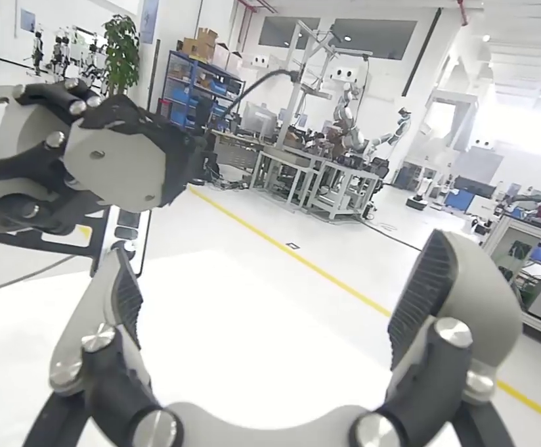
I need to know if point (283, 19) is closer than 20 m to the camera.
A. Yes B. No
A
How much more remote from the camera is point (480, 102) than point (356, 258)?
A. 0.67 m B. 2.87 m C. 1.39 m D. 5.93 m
B
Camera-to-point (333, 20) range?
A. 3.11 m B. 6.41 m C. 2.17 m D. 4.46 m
B
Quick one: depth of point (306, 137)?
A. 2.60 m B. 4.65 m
B
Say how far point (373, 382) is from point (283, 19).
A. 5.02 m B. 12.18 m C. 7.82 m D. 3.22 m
C
